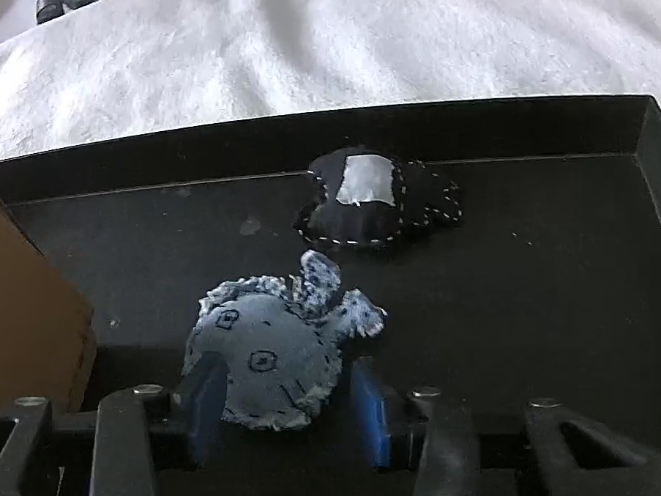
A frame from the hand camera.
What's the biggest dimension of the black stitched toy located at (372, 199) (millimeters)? 59
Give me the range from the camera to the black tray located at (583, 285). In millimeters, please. 178
